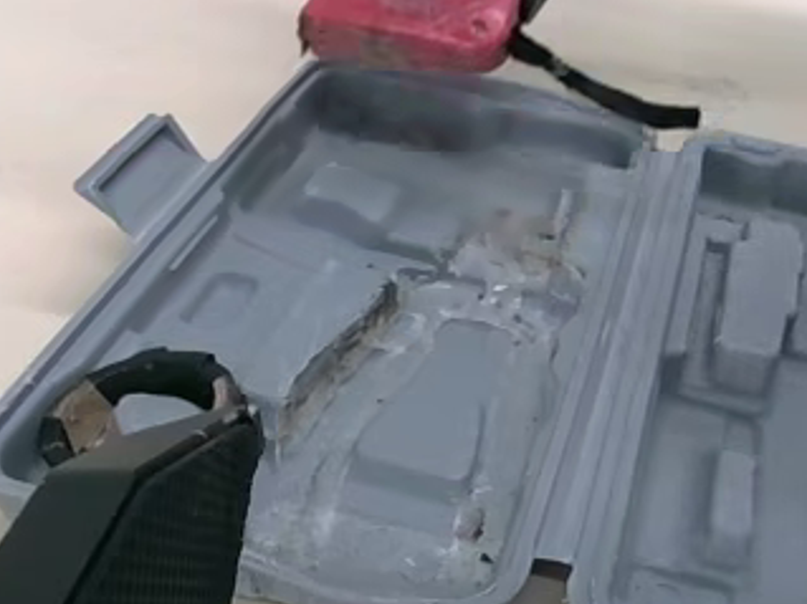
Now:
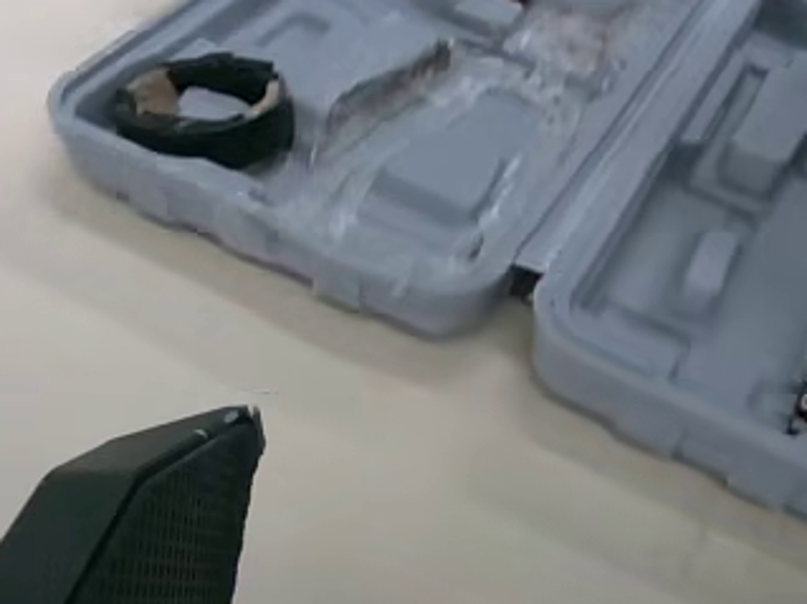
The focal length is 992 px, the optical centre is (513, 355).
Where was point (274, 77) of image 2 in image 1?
[219, 372]
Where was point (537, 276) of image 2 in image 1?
[566, 569]
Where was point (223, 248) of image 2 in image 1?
hidden
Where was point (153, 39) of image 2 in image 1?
[72, 349]
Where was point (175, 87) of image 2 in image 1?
[108, 399]
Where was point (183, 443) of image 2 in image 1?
on the gripper
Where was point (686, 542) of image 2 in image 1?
out of view
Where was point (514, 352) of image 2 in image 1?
out of view
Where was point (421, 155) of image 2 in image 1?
[394, 424]
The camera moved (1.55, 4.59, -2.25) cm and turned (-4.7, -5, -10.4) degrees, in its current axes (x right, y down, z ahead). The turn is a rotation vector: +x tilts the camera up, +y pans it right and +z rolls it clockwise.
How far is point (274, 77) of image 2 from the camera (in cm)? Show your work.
In image 1: (219, 372)
Lens distortion: small
Corrected for the turn = (219, 372) rotated by (4.7, 5, 10.4) degrees = (319, 247)
Parallax in y = 247 − 77 = 170 px
Pixels from centre = 247 − 355 = -108 px
Depth = (focal length × move down − pixels from centre × move ahead) / parallax = (992 × 4.59 − (-108) × (-2.25)) / 170 = (4553.28 − 243) / 170 = 4310.28 / 170 = 25.4 cm
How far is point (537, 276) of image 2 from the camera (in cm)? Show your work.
In image 1: (566, 569)
Lens distortion: small
Corrected for the turn = (566, 569) rotated by (4.7, 5, 10.4) degrees = (620, 500)
Parallax in y = 500 − 276 = 224 px
Pixels from centre = 500 − 355 = 145 px
Depth = (focal length × move down − pixels from centre × move ahead) / parallax = (992 × 4.59 − 145 × (-2.25)) / 224 = (4553.28 − (-326.25)) / 224 = 4879.53 / 224 = 21.8 cm
